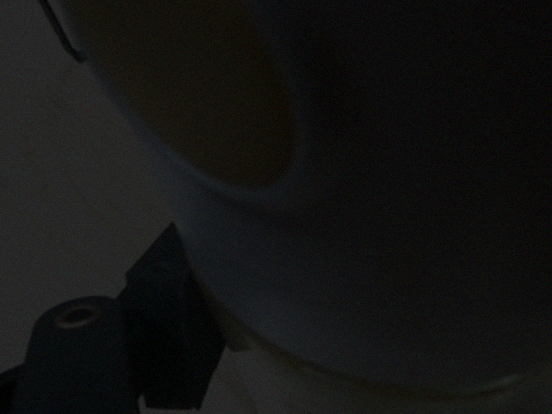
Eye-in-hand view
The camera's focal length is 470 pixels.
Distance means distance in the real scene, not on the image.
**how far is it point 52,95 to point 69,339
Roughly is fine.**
33 cm

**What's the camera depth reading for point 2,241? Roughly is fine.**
27 cm

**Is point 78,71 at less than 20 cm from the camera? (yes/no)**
no

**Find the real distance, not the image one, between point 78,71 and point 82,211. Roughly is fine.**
15 cm

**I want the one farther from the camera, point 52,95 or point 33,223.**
point 52,95

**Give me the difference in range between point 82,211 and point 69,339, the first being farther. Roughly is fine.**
21 cm

